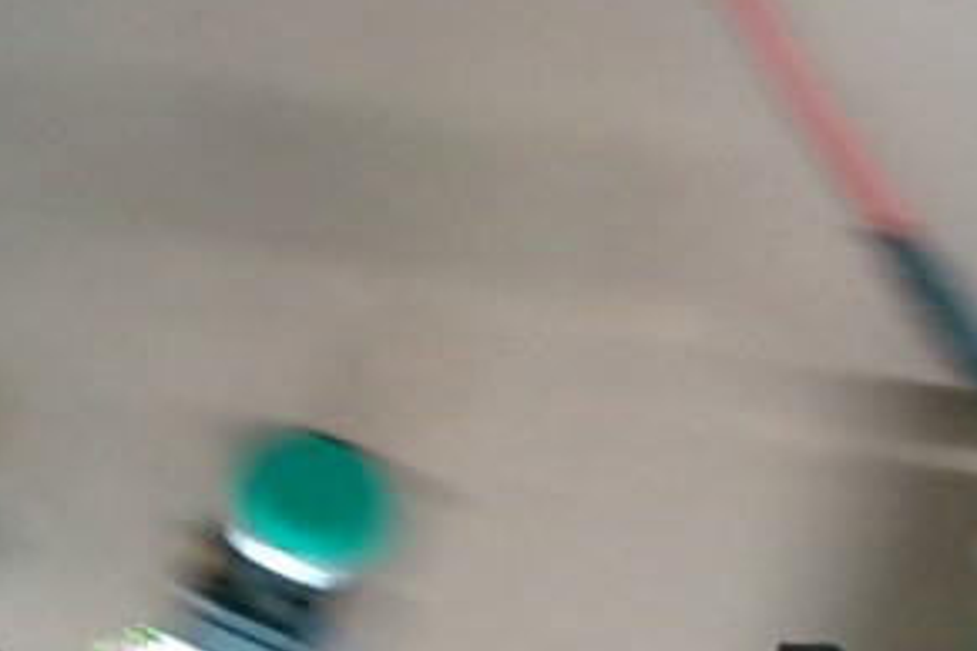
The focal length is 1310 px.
- Fingers open to 20 millimetres. Is the green cap at (310, 498) too wide for them?
Options: No | Yes
- Yes
- In which direction, left or right, would the green cap at (310, 498) need to slide to be horizontally centred in this wrist-camera image?
Options: right | left
- right
